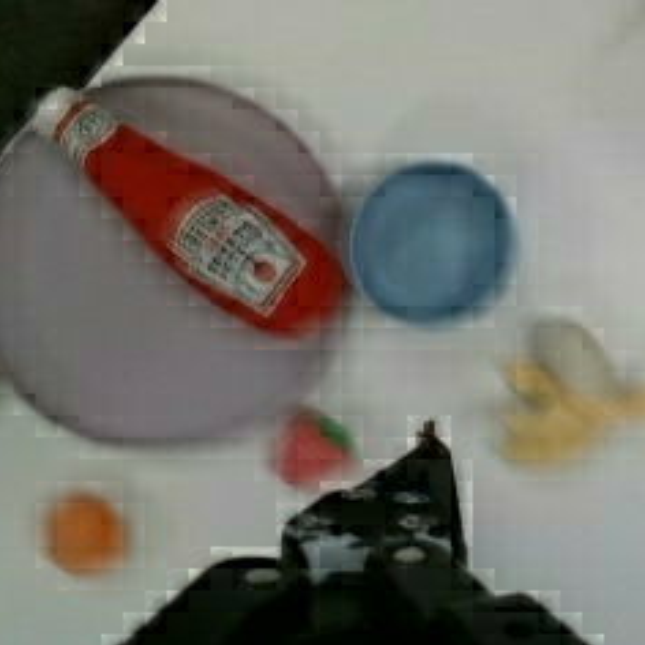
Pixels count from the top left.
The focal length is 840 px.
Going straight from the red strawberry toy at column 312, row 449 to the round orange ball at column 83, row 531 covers 15.8 centimetres.
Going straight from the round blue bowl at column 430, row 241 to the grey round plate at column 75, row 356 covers 25.1 centimetres.
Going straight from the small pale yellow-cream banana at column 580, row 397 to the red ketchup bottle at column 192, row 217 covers 27.7 centimetres.
